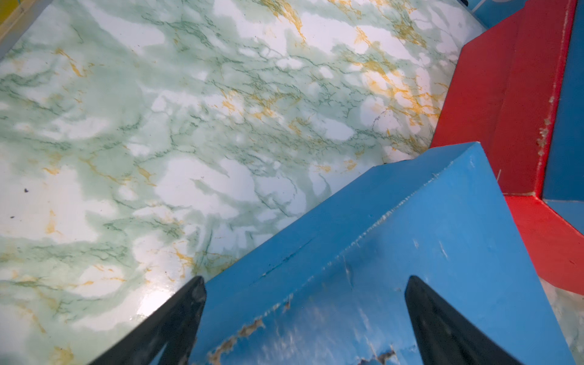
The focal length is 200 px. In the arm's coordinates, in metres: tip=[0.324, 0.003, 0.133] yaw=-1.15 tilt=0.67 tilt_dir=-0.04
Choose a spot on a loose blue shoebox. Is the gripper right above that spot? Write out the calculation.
Loose blue shoebox: at (379, 269)
Spot straight below the gripper: (292, 276)
Offset right in the image: about 0.051 m
Offset up in the image: about 0.000 m
Image right, in the arm's axes = (cos(yaw), sin(yaw)) = (cos(-1.15), sin(-1.15)) = (0.408, -0.913)
Image up, in the arm's axes = (-sin(yaw), cos(yaw)) = (0.913, 0.408)
Move = offset right * image right + offset up * image up = 0.051 * (0.408, -0.913) + 0.000 * (0.913, 0.408) = (0.021, -0.047) m
Target = tip + move = (0.324, 0.003) + (0.021, -0.047) = (0.345, -0.044) m
Distance to move = sqrt(0.021^2 + (-0.047)^2) = 0.051 m
Lined up (within 0.02 m)? 0.051 >= 0.02, so no
